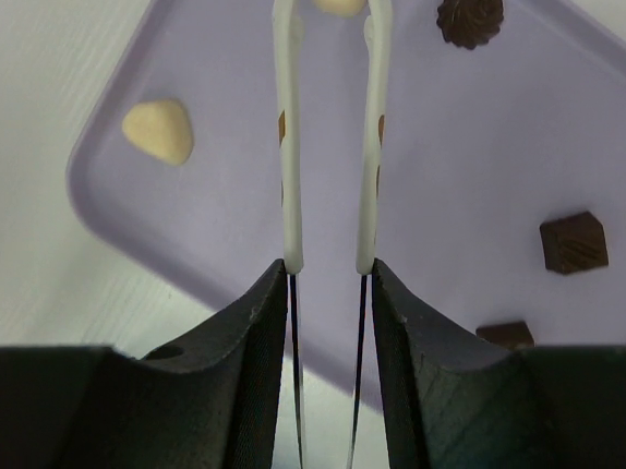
Q1. If the camera swivels sideways, in which direction, right or left, is the rosette at (471, 15) lost before it is ever centred? Return JSON.
A1. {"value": "left"}

Q2. From the camera's view, which side of the square at (575, 242) faces away from the rosette at (471, 15), left or right, so a sideways reach there won't hit the rosette at (471, 15)? Return JSON.
A2. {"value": "right"}

Q3. Say the flat lavender tray at (445, 142) is blown leftward. Does it drift toward the edge or the middle of the image? Return JSON.
A3. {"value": "the middle"}

Q4. If this image is rotated 90 degrees counterclockwise, would the square at (575, 242) end up below or above the gripper? Return JSON.
A4. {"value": "above"}

